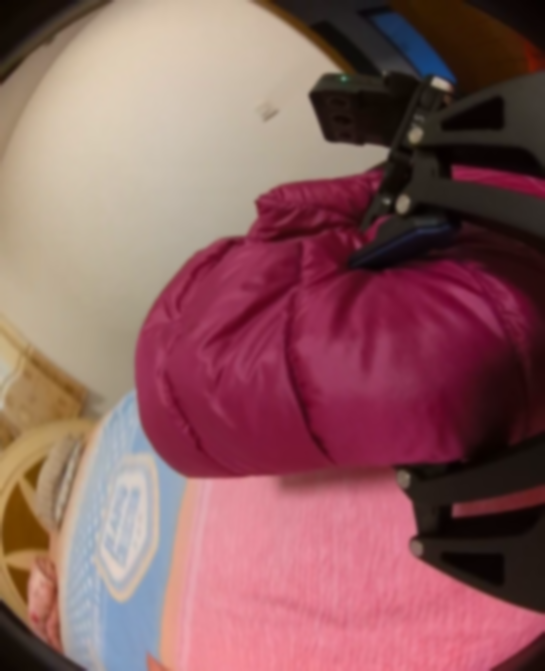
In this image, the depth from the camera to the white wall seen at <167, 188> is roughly forty-one inches.
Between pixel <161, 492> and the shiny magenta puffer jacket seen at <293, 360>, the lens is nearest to the shiny magenta puffer jacket seen at <293, 360>.
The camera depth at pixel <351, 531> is five inches.
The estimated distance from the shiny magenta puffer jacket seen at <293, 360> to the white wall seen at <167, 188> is fifty-five inches.
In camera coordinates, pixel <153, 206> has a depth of forty-four inches.
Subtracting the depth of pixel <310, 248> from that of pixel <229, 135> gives thirty-one inches.
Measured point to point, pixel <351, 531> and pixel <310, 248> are seven inches apart.
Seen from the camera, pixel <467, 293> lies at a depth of three inches.
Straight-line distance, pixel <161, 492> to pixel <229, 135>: fifty-three inches.
